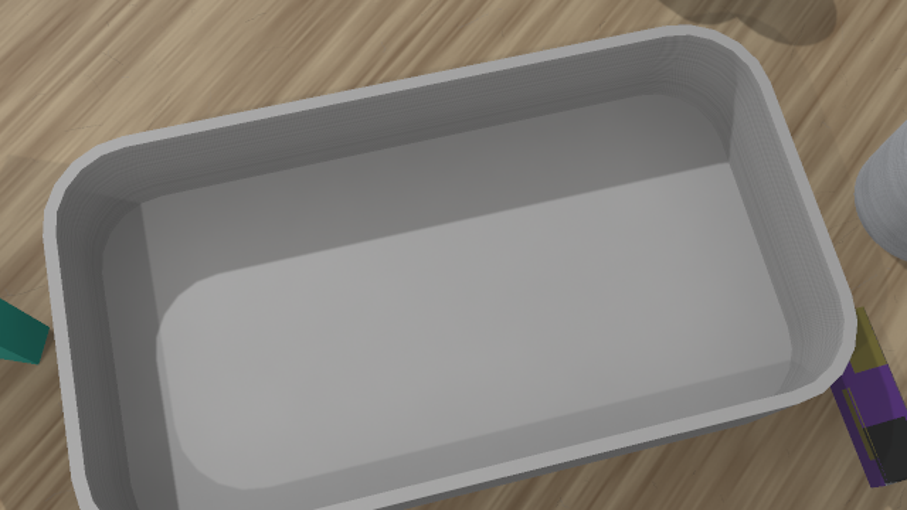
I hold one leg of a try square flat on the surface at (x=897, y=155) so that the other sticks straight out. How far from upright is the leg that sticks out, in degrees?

89 degrees

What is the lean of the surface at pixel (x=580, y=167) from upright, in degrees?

90 degrees

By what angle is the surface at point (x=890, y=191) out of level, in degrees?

88 degrees

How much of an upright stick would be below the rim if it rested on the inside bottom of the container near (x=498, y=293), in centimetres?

4 centimeters

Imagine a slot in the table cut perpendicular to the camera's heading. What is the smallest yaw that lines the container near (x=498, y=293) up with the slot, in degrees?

14 degrees

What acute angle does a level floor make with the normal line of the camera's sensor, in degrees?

72 degrees

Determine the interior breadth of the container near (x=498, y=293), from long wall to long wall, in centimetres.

13 centimeters

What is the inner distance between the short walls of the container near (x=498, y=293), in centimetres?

24 centimeters

